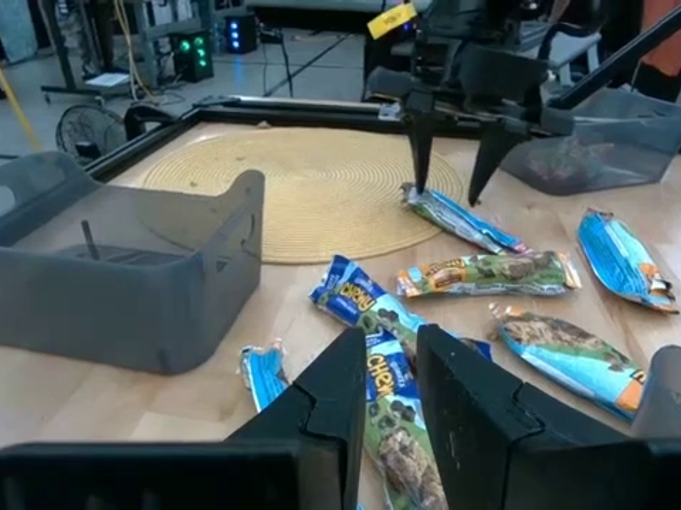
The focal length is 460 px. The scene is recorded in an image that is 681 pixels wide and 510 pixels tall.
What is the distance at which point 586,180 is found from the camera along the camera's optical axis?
49.7 centimetres

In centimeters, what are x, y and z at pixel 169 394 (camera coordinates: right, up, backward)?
(-9.6, -7.8, -25.7)

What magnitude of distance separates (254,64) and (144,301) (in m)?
5.37

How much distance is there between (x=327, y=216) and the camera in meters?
0.44

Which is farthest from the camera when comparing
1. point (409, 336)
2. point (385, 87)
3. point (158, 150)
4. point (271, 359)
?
point (158, 150)

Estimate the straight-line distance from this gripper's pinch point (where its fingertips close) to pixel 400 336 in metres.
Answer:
0.17

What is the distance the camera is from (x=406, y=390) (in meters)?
0.23

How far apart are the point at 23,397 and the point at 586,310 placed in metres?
0.36

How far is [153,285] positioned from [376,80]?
0.25m

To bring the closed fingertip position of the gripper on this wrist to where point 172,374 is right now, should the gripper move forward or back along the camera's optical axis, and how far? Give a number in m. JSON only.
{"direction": "forward", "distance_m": 0.159}

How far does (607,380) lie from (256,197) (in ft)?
0.78

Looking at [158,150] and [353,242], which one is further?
[158,150]

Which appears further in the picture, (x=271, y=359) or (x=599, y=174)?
(x=599, y=174)

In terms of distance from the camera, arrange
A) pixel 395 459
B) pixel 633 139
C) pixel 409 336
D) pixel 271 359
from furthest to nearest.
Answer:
pixel 633 139 > pixel 409 336 > pixel 271 359 > pixel 395 459

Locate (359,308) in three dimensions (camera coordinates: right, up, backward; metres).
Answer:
(0.012, -0.034, -0.294)

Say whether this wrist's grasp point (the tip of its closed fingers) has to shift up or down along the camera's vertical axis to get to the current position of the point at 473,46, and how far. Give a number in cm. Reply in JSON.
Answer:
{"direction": "up", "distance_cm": 18.2}

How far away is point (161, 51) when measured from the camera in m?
4.21

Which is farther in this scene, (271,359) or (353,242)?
(353,242)

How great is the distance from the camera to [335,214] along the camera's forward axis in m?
0.45

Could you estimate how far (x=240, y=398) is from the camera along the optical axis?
25.5cm

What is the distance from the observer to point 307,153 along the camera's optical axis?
0.59m

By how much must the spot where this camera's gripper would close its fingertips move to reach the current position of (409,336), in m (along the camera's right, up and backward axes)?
(0.030, -0.029, -0.166)

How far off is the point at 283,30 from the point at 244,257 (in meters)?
1.05

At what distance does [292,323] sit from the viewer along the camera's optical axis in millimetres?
311

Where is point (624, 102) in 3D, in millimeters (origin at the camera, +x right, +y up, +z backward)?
(358, 192, -570)

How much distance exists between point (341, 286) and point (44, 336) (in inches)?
7.19

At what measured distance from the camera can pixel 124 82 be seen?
3773 millimetres
